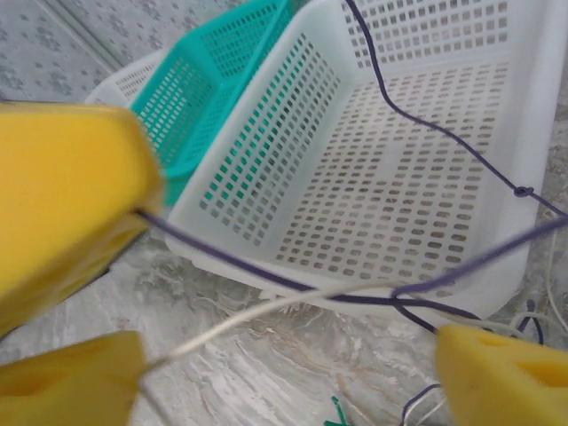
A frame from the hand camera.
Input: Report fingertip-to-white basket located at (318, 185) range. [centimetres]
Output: 29.2 centimetres
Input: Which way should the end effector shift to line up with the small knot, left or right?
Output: right
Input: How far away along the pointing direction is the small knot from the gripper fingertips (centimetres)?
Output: 8.3 centimetres
